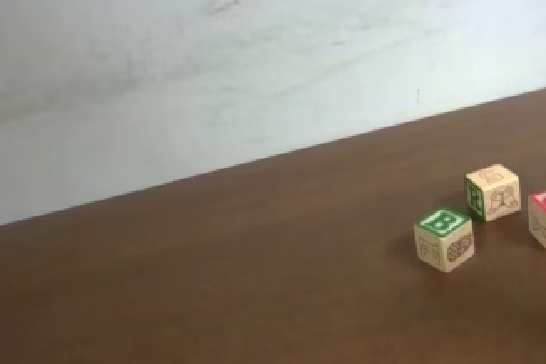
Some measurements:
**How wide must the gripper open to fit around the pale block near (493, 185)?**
I'd put it at 3.9 centimetres.

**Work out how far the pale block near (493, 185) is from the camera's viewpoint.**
Around 41.0 centimetres.

